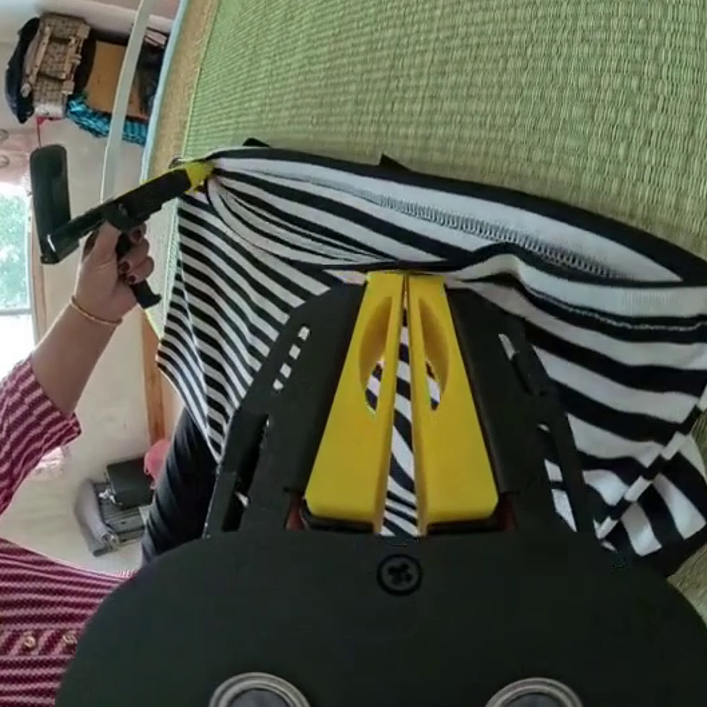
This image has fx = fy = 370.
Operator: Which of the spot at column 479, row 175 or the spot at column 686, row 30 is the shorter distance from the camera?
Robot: the spot at column 686, row 30
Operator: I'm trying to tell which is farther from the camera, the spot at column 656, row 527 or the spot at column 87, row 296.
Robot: the spot at column 87, row 296
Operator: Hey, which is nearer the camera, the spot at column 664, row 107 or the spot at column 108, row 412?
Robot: the spot at column 664, row 107
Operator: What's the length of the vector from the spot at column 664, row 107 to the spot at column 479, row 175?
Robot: 7.9 centimeters
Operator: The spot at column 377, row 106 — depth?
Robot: 17.3 centimeters
